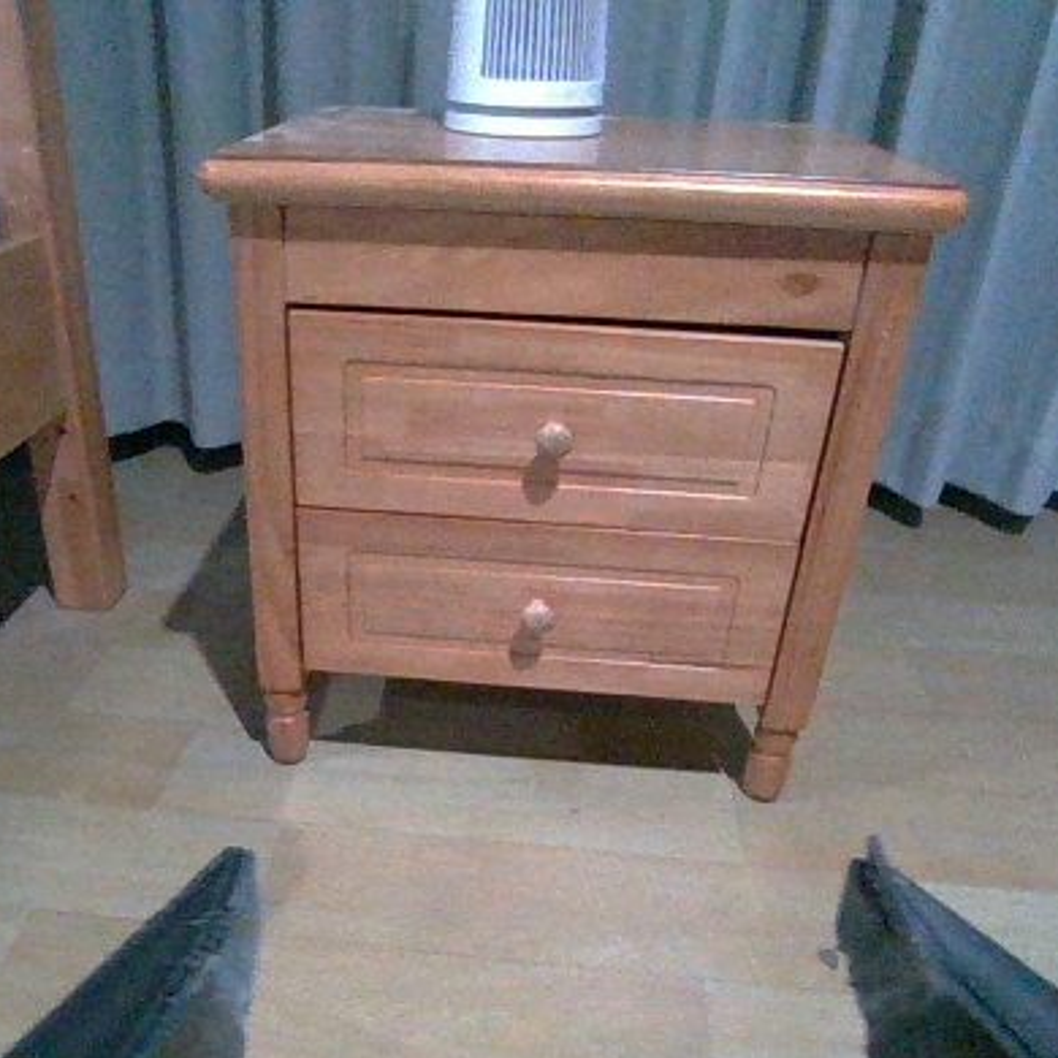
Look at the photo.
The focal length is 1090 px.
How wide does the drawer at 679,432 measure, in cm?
13.7 centimetres.
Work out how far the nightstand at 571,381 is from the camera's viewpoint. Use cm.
73.9 centimetres.
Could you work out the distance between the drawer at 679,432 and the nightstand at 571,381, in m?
0.084 metres.
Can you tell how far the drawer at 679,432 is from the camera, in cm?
74.9 centimetres.
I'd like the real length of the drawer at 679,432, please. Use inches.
14.4 inches.
